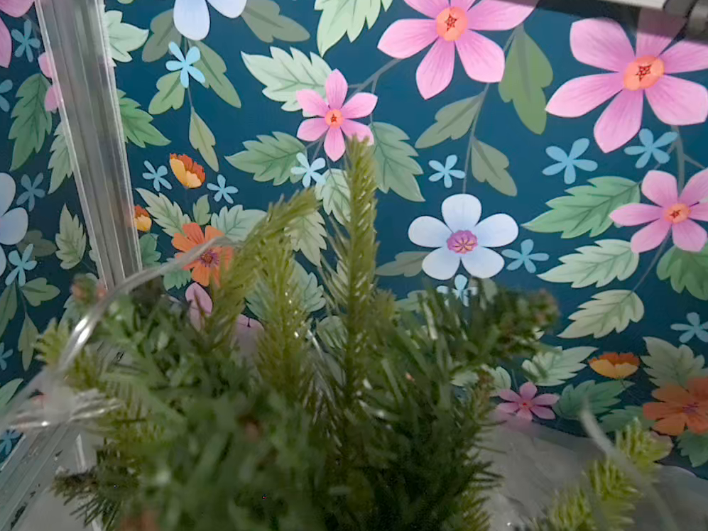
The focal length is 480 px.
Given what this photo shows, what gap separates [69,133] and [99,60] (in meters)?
0.071

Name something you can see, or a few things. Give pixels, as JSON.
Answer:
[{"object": "string light", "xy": [82, 330]}]

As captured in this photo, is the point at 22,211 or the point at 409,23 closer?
the point at 409,23

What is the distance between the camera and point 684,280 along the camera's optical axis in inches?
16.73

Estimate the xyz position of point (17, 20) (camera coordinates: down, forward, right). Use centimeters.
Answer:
(-17.5, 32.5, -25.6)

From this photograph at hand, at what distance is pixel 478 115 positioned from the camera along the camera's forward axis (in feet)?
1.208

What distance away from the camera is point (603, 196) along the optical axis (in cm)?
39.1

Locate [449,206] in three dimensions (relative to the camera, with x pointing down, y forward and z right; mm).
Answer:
(-46, 418, 76)

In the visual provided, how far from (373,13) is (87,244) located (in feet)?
1.183

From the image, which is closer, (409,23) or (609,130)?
(409,23)

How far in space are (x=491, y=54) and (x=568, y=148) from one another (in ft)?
0.289

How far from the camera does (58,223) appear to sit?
1.394ft

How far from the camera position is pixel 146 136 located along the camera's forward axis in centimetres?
43.2

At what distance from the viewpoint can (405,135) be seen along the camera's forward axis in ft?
1.266

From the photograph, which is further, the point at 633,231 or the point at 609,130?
the point at 633,231

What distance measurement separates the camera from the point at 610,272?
43.2 cm

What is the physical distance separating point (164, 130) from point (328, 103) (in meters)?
0.162

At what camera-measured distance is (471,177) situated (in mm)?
400
